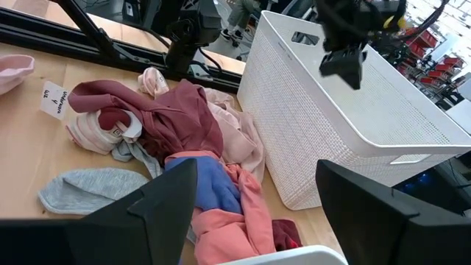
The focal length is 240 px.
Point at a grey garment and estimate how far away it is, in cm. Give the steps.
Location: (126, 151)
Opposite edges: (116, 146), (161, 168)
Size in pixels = √((161 − 116)² + (168 − 146)²) = 50 px
Actual size ≈ 7.3 cm
Distance from the camera = focal length × actual size ÷ size in pixels = 240 × 7.3 ÷ 50 = 35.0 cm
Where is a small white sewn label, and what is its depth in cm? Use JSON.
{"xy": [54, 102], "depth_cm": 35.7}
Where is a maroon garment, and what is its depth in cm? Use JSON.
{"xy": [180, 126], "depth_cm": 33.8}
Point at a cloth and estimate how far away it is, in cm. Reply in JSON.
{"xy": [17, 65], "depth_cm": 32.5}
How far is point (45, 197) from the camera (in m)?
0.266
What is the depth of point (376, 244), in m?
0.069
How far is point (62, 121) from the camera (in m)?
0.344
